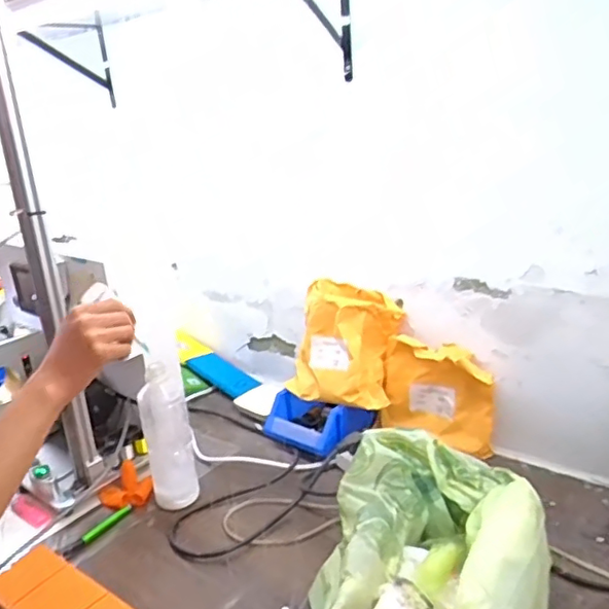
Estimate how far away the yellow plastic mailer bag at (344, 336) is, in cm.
94.2
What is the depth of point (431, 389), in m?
0.872
